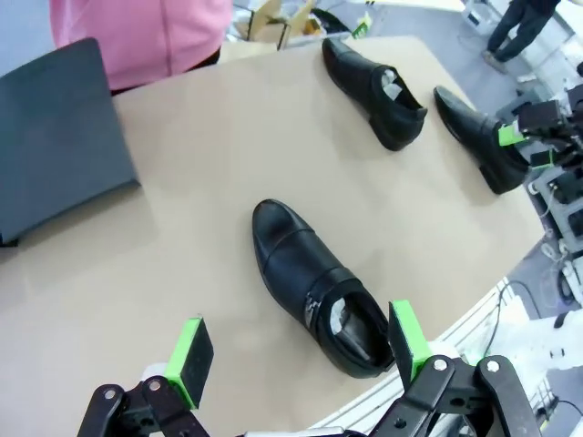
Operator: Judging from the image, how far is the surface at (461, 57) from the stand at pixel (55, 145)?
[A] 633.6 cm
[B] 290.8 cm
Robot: [B] 290.8 cm
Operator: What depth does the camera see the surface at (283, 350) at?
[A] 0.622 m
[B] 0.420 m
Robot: [B] 0.420 m
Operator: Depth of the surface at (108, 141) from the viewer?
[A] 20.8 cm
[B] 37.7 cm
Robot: [B] 37.7 cm
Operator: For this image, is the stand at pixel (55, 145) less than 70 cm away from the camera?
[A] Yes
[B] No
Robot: [A] Yes
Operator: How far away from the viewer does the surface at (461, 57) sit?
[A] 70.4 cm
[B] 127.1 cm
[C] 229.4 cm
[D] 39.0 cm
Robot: [C] 229.4 cm
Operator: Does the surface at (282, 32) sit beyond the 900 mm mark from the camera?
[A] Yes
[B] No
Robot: [A] Yes
